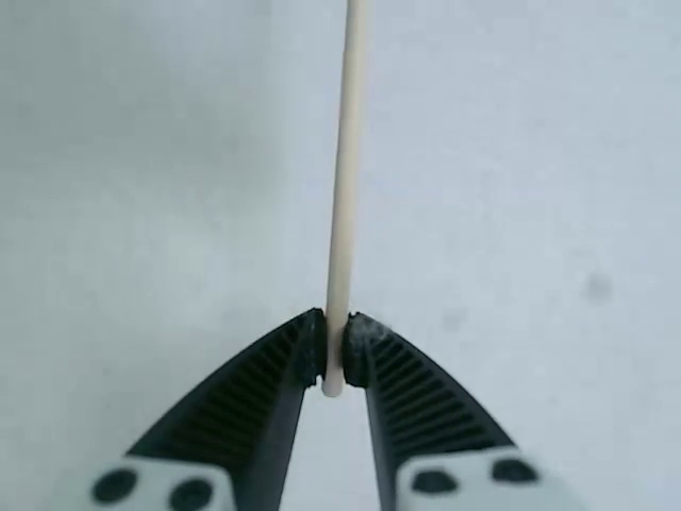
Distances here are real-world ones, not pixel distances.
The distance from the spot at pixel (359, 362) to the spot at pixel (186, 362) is 0.134m.
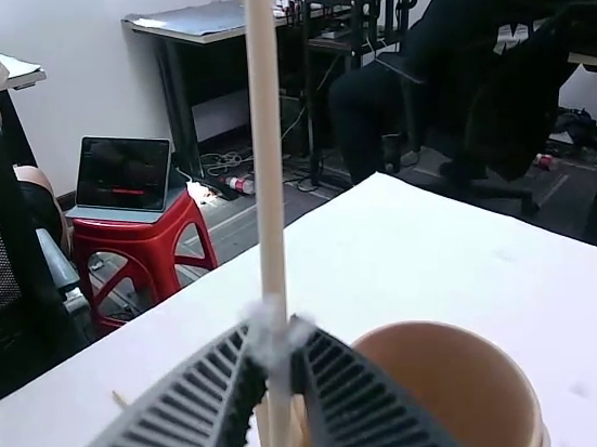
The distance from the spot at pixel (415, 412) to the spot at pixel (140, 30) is 2.429m.
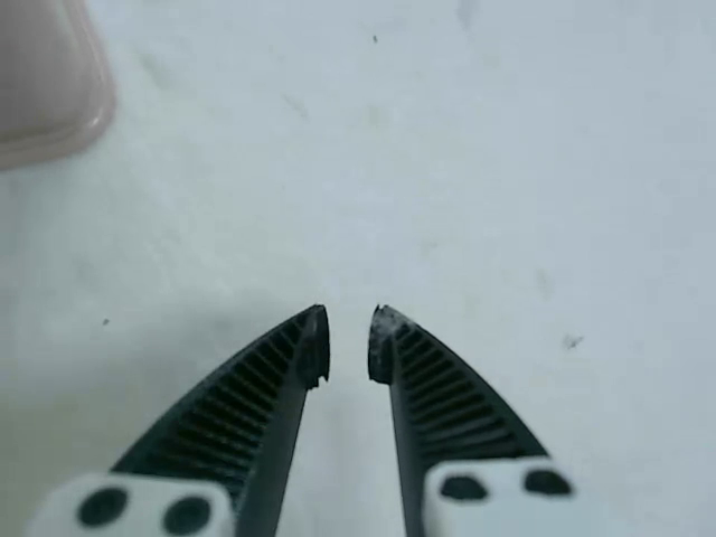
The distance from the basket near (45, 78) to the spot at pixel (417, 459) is 0.147m.
